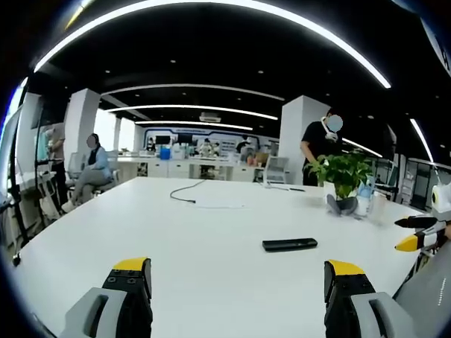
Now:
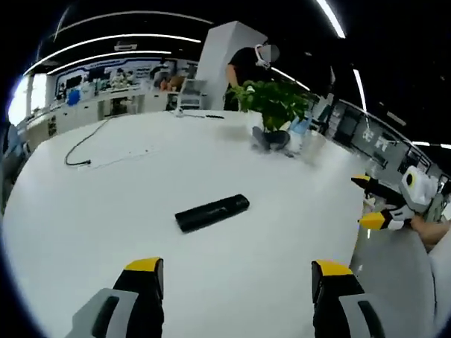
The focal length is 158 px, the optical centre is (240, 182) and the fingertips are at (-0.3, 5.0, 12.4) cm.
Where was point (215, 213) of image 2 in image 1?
[292, 245]
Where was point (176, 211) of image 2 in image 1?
[263, 240]
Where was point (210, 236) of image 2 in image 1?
[285, 258]
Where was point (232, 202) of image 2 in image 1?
[305, 241]
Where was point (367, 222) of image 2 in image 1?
[402, 245]
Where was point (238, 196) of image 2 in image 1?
[310, 238]
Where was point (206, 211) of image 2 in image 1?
[286, 243]
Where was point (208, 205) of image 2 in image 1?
[287, 240]
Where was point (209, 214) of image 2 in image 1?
[288, 245]
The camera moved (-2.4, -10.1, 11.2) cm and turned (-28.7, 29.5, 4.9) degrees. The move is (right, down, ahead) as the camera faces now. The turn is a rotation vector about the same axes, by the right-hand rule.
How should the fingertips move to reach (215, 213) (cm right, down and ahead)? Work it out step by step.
Same point in image 1: (292, 245)
Lens distortion: too large to triangulate
Depth ~ 28.8 cm
Right of the camera ~ -4.6 cm
Down from the camera ~ 5.8 cm
From the fingertips = (right, down, depth) - fingertips = (-4.6, 5.8, 28.8) - (-0.3, 5.0, 12.4) = (-4.3, 0.8, 16.4) cm
Between the fingers? no
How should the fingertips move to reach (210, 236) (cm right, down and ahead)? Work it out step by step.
Same point in image 1: (285, 258)
Lens distortion: too large to triangulate
Depth ~ 25.6 cm
Right of the camera ~ -5.1 cm
Down from the camera ~ 9.3 cm
From the fingertips = (right, down, depth) - fingertips = (-5.1, 9.3, 25.6) - (-0.3, 5.0, 12.4) = (-4.8, 4.3, 13.2) cm
Between the fingers? no
